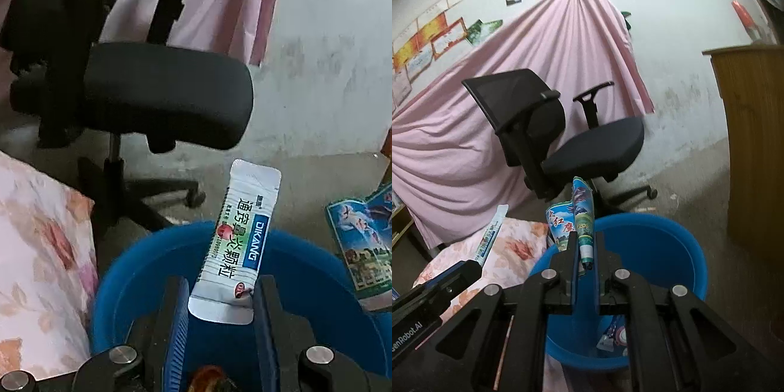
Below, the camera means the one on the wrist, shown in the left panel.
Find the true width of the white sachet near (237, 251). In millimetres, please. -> Looks like 20 mm.
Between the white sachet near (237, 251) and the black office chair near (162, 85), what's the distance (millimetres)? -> I'd say 463 mm.
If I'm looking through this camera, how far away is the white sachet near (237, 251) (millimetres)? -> Around 130 mm.
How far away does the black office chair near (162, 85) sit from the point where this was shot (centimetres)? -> 54.0 cm or so.
